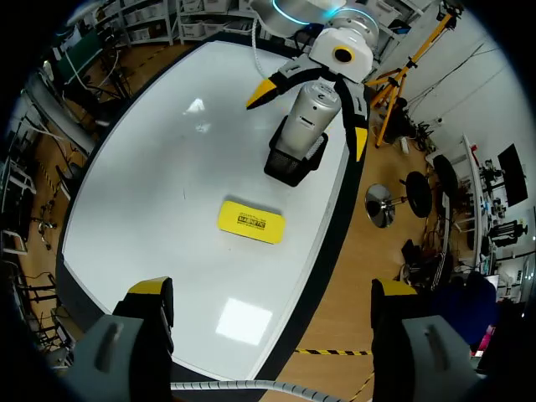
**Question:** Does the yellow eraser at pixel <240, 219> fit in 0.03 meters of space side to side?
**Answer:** No

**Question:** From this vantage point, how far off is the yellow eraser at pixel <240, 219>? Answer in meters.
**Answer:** Approximately 0.283 meters.

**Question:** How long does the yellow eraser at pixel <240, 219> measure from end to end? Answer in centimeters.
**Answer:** It's 10.9 centimeters long.

